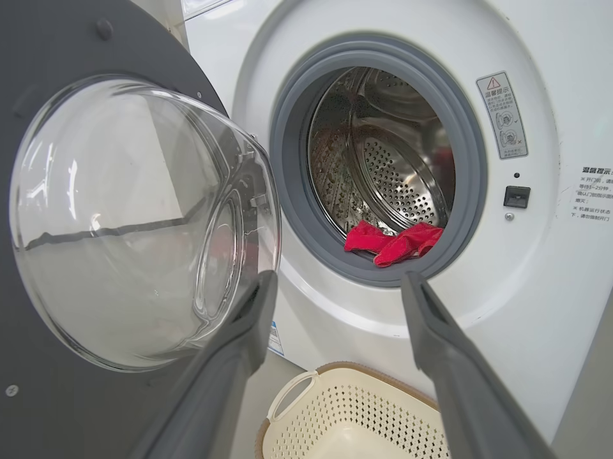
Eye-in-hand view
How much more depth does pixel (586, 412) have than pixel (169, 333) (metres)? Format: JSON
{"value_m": 0.199}

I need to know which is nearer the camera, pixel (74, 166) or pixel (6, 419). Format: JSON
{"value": "pixel (6, 419)"}

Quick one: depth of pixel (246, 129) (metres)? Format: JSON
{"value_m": 0.527}

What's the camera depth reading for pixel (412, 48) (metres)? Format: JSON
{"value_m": 0.317}

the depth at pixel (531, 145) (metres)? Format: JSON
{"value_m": 0.282}

